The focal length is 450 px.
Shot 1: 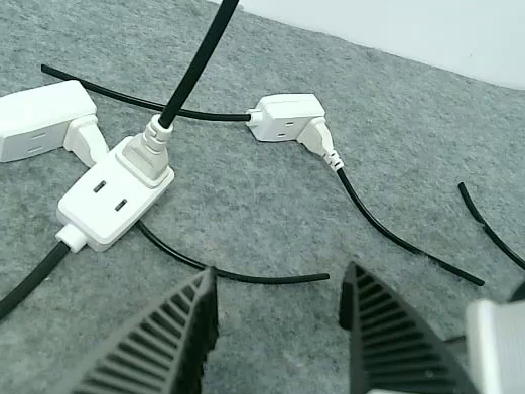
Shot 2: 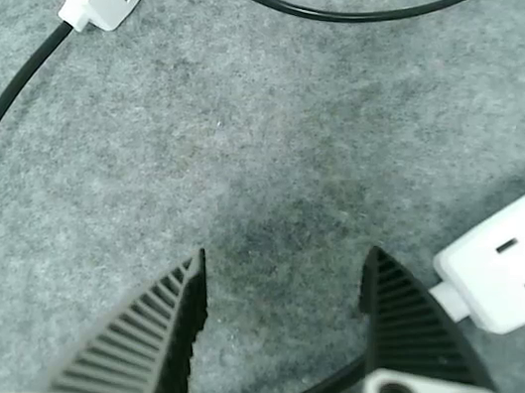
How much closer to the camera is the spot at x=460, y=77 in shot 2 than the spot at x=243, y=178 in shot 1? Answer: 4.7 inches
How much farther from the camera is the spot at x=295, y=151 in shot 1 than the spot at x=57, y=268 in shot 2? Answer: 6.0 inches
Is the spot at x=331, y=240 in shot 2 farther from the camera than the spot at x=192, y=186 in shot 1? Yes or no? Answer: No
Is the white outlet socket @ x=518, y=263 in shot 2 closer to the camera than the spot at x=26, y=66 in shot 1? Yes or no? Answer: Yes
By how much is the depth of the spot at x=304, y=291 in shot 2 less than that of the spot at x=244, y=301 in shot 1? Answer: 2.7 inches
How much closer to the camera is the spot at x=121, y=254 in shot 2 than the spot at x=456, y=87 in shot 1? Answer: 15.1 inches
